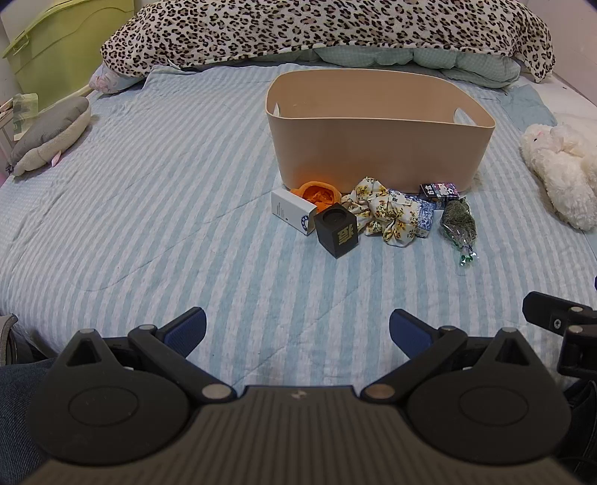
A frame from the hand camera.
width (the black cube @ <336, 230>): 0.048 m
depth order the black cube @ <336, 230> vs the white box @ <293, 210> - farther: The white box
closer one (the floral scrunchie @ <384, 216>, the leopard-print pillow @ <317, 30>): The floral scrunchie
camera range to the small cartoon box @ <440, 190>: 0.321 m
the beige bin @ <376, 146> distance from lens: 0.287 m
